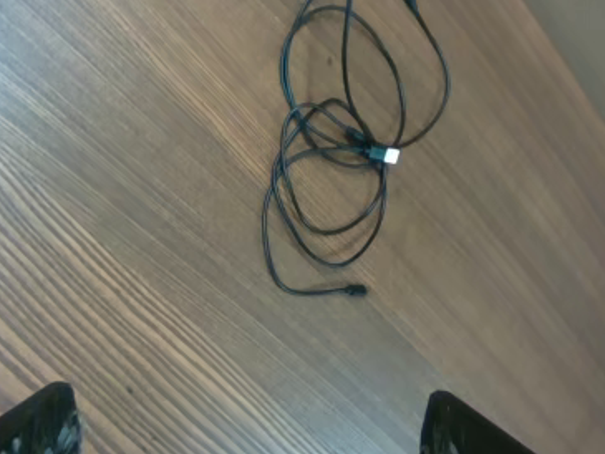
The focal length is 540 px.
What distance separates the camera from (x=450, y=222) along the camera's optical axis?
0.54 metres

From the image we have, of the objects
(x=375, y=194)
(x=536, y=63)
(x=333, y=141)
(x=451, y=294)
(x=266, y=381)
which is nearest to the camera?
(x=266, y=381)

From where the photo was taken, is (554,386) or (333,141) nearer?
(333,141)

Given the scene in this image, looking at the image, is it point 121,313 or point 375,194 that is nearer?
point 121,313

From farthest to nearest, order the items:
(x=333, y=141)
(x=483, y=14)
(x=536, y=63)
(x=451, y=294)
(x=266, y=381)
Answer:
(x=536, y=63), (x=483, y=14), (x=451, y=294), (x=333, y=141), (x=266, y=381)

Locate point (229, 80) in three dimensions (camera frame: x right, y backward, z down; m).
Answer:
(-0.059, -0.428, -0.118)

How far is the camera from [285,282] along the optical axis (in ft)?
1.46

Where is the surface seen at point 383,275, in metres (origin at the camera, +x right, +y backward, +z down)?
(0.072, -0.497, 0.044)

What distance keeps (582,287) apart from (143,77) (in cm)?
53.4

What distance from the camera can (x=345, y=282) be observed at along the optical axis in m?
0.48

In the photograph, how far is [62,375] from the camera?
14.01 inches

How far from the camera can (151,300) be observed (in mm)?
389

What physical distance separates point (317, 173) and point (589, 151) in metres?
0.38

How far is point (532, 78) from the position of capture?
613 mm

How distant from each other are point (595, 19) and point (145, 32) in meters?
0.48

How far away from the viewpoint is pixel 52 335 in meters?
0.35

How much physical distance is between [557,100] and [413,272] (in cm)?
28.9

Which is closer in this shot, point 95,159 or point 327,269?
point 95,159

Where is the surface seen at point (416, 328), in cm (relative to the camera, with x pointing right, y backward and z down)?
(10.5, -51.3, 9.5)

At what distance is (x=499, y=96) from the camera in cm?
58.4

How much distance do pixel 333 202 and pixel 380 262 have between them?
0.236 ft

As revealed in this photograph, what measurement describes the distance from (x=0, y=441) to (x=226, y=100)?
0.38m

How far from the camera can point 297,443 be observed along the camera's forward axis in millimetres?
445
